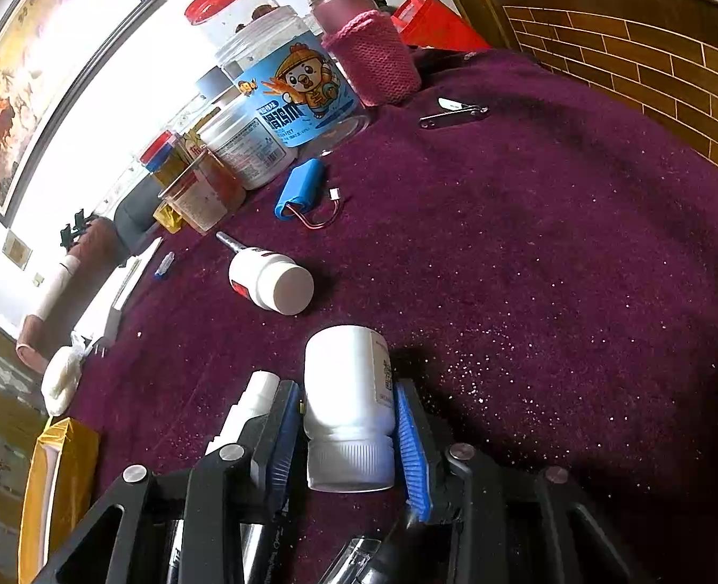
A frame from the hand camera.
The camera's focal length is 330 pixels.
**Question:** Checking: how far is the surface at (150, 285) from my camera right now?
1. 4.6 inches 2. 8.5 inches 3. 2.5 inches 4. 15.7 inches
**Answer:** 4

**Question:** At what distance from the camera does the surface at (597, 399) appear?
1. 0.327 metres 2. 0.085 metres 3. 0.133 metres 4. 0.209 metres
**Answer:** 2

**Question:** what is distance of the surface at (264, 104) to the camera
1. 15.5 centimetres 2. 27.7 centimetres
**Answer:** 2

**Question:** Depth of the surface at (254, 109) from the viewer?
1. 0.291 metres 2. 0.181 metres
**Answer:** 1

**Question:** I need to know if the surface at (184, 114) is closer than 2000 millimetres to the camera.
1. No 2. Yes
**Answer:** 2

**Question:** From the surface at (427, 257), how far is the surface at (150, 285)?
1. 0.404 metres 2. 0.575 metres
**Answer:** 1

